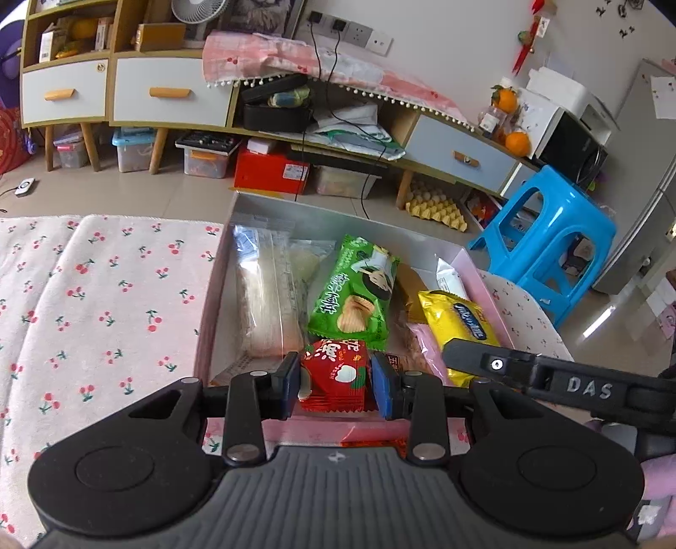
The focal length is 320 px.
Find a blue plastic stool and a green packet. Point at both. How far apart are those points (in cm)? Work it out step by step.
Blue plastic stool: pixel (569, 214), depth ≈ 69.2 cm
Green packet: pixel (350, 309), depth ≈ 21.7 cm
Difference in the image plane ≈ 68.8 cm
Depth difference = 69.2 - 21.7 = 47.5 cm
Distance = sqrt(difference in the image plane^2 + depth difference^2) = sqrt(68.8^2 + 47.5^2) = 83.6 cm
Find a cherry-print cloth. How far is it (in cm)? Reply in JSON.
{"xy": [109, 303], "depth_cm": 19.1}
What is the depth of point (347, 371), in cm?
13.8
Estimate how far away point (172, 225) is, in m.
0.27
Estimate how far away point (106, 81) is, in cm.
55.1
